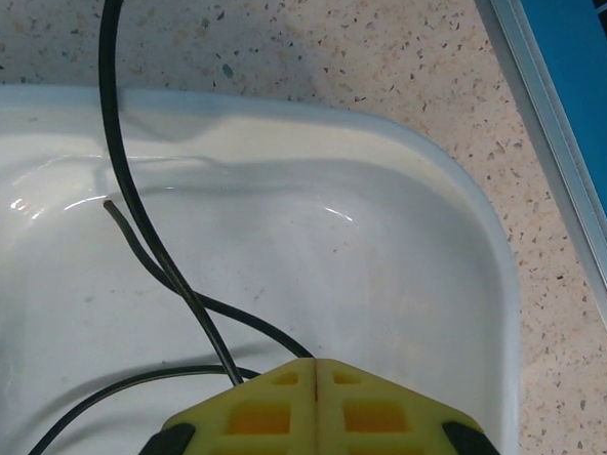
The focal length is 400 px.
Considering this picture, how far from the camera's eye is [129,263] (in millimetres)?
145

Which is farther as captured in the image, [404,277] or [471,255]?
[404,277]

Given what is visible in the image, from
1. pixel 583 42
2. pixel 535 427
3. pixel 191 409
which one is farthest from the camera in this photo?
pixel 583 42

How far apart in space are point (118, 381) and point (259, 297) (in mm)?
59

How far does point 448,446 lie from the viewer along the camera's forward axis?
0.057 metres

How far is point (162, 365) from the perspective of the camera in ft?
0.483

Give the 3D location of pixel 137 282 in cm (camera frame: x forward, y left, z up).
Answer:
(14.6, 6.0, -2.0)

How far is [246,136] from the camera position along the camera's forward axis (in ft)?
0.331

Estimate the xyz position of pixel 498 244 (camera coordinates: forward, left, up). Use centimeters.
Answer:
(10.1, -5.0, -0.4)

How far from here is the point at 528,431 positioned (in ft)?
0.577

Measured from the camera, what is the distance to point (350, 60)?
164 mm

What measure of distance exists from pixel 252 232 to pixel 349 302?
1.85 inches

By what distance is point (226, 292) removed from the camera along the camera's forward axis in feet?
0.495

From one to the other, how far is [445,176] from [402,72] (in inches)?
3.41

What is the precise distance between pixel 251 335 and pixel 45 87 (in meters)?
0.104

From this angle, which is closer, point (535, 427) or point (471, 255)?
point (471, 255)

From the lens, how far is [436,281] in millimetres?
125

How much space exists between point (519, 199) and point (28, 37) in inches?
8.04

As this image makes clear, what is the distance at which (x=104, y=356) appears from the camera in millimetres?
144

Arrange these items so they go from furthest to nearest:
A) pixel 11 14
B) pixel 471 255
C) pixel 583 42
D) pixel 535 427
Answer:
1. pixel 583 42
2. pixel 535 427
3. pixel 11 14
4. pixel 471 255

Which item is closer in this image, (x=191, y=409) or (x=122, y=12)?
(x=191, y=409)

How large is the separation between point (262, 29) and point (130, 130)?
3.47 inches

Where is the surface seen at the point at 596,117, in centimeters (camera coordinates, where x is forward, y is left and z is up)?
(21.0, -15.6, 5.9)
